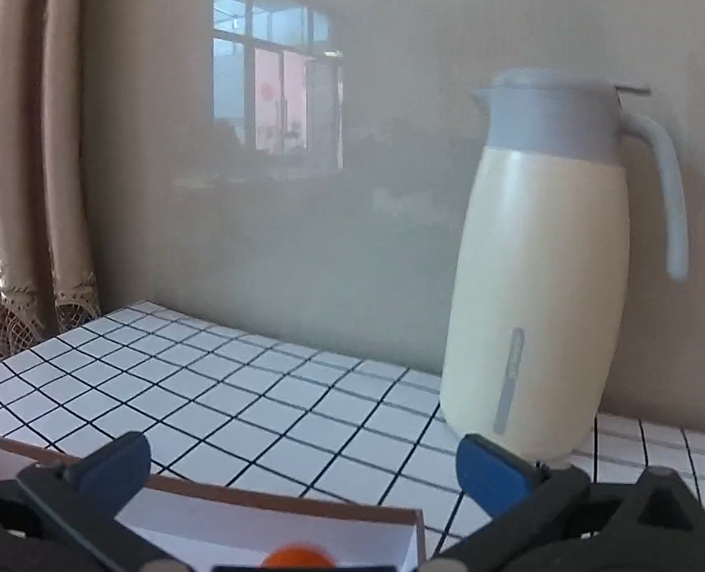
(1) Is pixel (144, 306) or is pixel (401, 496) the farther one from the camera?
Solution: Pixel (144, 306)
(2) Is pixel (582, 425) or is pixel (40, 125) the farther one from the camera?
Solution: Pixel (40, 125)
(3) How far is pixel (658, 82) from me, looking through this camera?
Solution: Approx. 0.311 m
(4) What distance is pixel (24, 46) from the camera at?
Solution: Approx. 0.475 m
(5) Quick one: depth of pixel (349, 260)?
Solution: Approx. 0.477 m
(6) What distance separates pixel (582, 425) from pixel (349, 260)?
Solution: Approx. 0.271 m
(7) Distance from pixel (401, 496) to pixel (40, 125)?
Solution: Approx. 0.625 m
